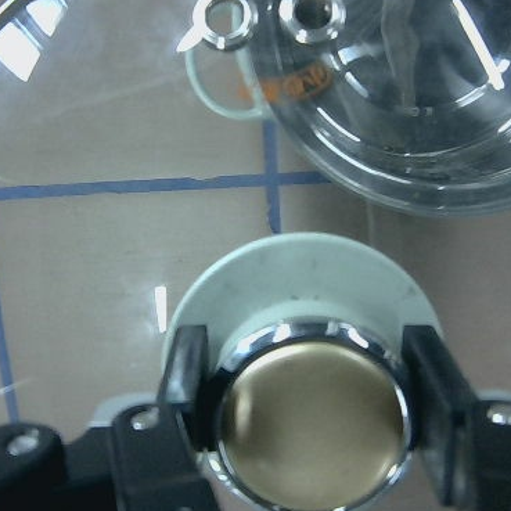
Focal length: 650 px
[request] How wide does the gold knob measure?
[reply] Approx. 1.4 in.
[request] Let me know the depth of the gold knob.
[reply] Approx. 5.1 in.
